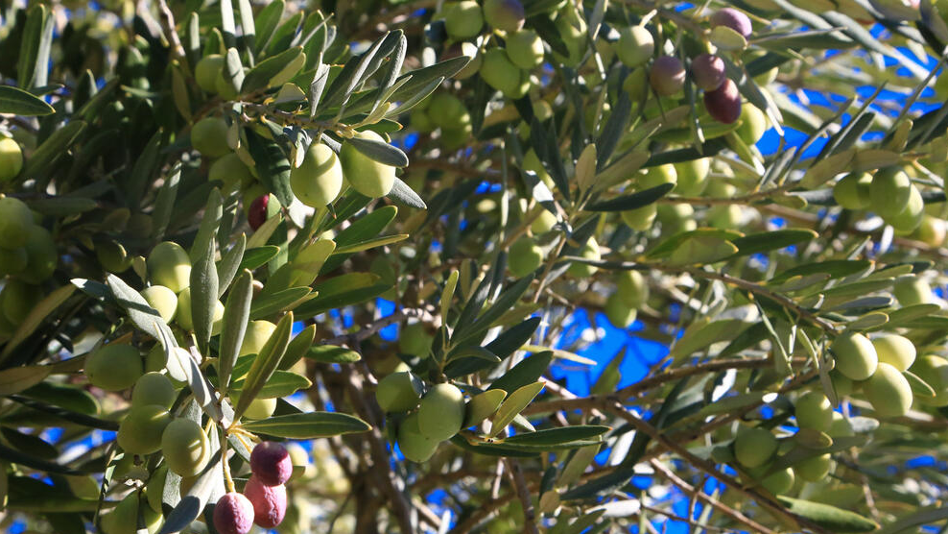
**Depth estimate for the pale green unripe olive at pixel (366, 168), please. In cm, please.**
49.2

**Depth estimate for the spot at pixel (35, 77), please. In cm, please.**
62.1

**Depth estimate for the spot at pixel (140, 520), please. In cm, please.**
48.3

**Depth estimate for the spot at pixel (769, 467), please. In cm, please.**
61.7

